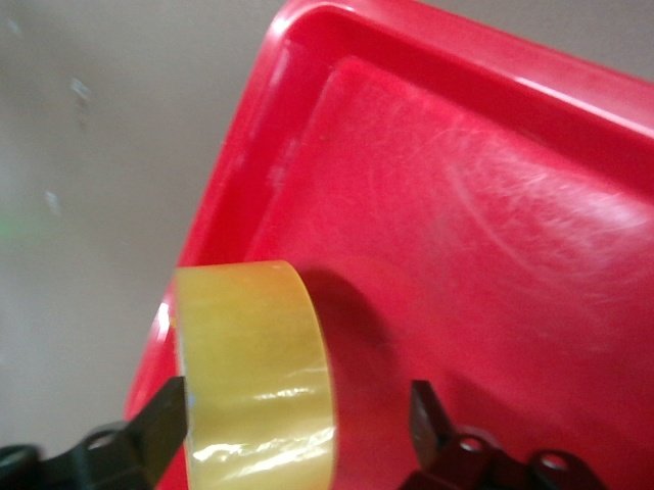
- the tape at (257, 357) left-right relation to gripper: left
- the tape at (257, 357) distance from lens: 0.150 metres
